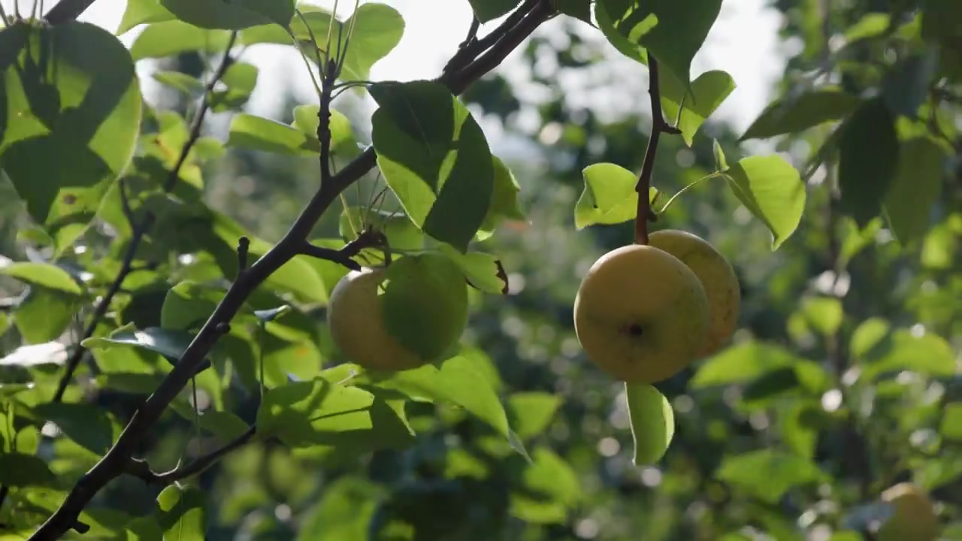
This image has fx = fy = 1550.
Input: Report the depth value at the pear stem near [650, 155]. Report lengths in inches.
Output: 30.2 inches
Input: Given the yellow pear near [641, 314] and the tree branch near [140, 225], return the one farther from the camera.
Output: the tree branch
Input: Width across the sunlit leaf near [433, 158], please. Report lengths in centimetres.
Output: 5.0 centimetres
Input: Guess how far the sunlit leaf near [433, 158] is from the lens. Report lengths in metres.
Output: 0.723 metres
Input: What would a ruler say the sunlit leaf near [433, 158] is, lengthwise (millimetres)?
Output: 81 millimetres
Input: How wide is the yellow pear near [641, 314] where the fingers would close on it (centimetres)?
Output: 6.8 centimetres
